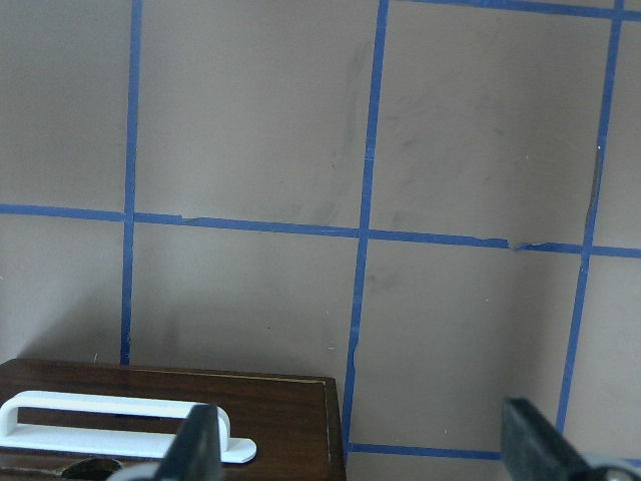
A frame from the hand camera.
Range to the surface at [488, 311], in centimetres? Around 50.0 centimetres.
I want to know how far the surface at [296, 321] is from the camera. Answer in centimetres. The depth is 49.8 centimetres.
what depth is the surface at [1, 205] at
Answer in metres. Depth: 0.479 metres.
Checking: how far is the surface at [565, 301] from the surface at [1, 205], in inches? About 23.8 inches, straight-line.
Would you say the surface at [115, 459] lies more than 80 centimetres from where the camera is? no
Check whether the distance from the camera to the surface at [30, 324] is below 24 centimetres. no
